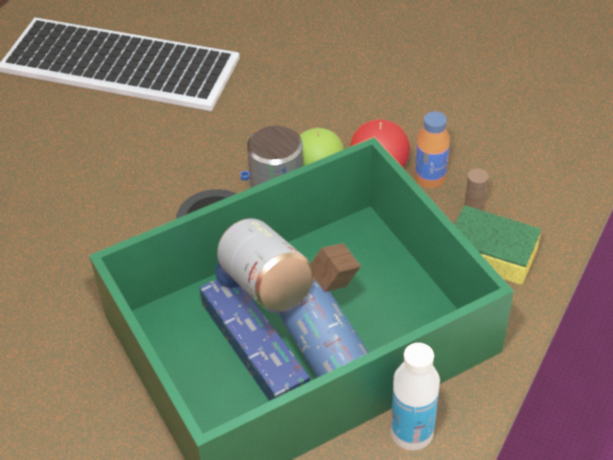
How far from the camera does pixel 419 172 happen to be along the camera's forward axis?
149.1cm

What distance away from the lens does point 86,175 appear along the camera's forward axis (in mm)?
1534

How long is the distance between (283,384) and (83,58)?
2.334ft

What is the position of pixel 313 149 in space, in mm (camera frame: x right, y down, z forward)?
(10, -111, 1468)

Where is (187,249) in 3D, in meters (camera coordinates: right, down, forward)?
(-0.149, 0.025, 1.341)

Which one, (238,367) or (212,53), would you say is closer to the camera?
(238,367)

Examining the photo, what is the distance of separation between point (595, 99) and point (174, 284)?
705 mm

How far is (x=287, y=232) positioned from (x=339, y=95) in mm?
310

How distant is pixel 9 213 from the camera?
148.8 centimetres

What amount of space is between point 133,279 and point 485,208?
1.611 feet

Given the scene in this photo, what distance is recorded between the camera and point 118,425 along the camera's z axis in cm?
125.4

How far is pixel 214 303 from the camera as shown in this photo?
52.02 inches

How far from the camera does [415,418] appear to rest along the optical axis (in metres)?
1.172

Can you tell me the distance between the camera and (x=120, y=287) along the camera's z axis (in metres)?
1.324

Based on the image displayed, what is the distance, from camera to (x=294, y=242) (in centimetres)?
143.4

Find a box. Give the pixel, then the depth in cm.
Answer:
(253,339), 128.3 cm

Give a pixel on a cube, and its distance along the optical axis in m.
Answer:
(334, 267), 1.242 m

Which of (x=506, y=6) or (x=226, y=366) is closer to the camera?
(x=226, y=366)

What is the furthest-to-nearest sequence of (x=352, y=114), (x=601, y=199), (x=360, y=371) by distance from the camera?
1. (x=352, y=114)
2. (x=601, y=199)
3. (x=360, y=371)
